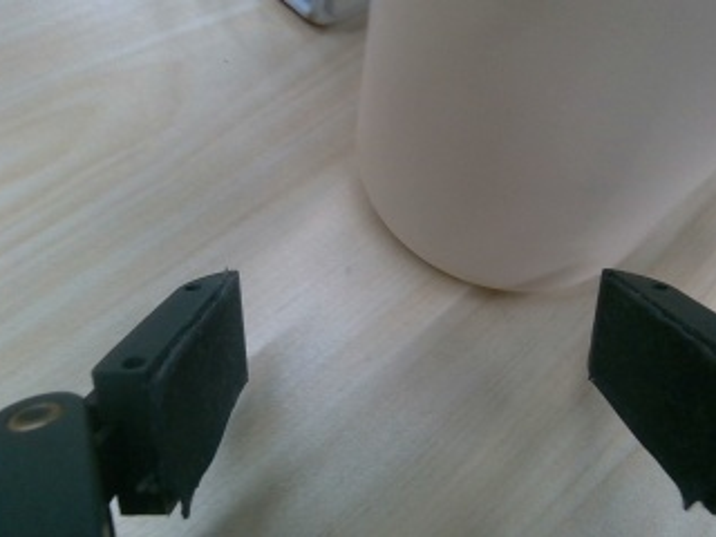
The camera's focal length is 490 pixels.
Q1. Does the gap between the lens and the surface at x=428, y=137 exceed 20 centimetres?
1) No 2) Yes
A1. 1

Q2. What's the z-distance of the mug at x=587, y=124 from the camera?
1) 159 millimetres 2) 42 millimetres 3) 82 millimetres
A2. 3

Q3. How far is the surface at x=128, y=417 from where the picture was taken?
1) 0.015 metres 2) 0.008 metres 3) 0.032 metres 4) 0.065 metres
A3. 4

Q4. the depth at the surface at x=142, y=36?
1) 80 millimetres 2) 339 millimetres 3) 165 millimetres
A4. 3

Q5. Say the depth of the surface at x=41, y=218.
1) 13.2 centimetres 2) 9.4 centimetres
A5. 1

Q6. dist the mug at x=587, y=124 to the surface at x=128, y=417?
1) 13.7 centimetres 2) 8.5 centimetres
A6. 2

